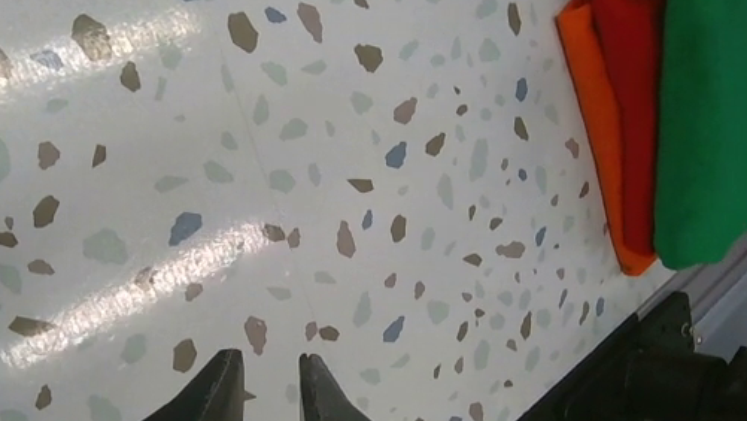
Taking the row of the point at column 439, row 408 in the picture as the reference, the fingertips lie above it.
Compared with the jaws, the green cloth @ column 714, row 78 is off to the right.
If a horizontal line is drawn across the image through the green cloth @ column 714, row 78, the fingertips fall below it.
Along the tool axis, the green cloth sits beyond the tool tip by 0.250 m.
